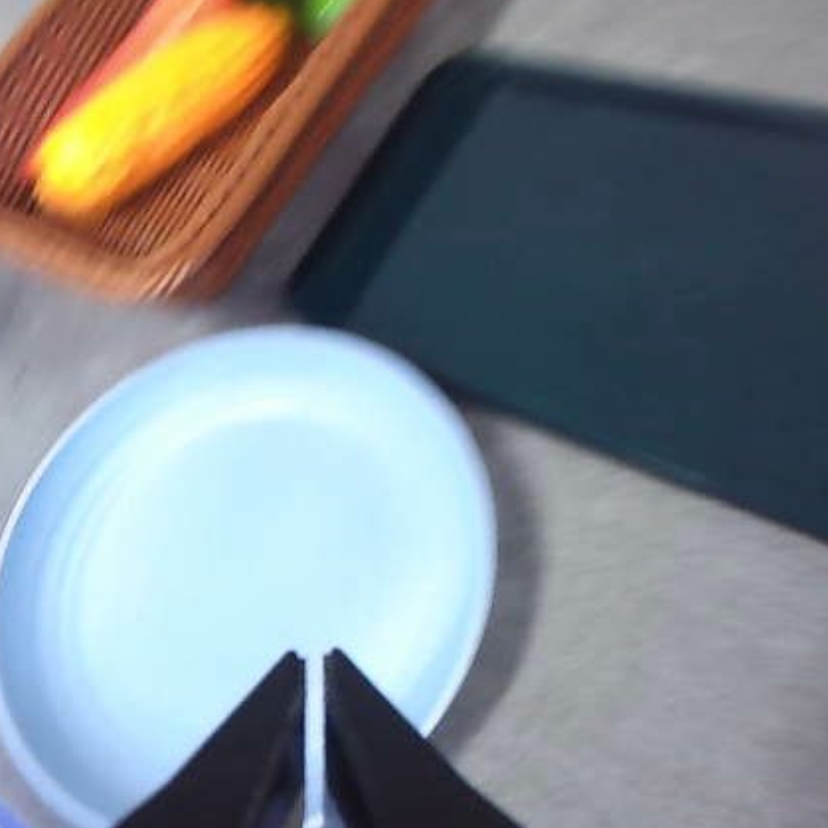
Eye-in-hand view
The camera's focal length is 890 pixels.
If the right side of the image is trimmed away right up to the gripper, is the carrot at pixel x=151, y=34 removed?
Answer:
no
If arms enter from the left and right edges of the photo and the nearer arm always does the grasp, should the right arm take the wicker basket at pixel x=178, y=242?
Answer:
no
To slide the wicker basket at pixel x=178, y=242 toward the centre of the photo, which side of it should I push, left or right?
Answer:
left
